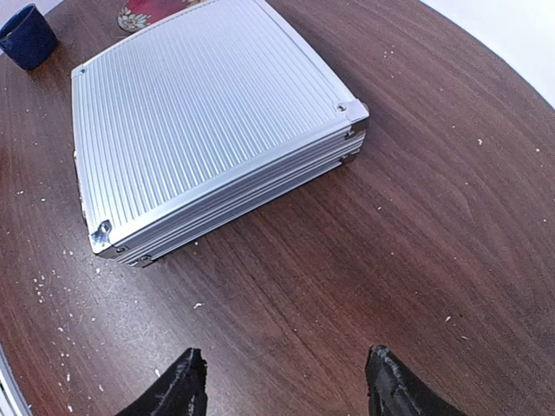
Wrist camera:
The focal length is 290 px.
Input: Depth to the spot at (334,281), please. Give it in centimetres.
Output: About 21.1 cm from the camera.
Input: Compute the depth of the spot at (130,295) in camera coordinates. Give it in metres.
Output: Close to 0.215 m.
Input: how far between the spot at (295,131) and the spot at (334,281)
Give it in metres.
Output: It's about 0.111 m.
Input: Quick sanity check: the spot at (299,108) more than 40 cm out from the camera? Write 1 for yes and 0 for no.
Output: 0
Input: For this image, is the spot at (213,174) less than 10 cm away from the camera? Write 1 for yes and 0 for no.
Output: 0
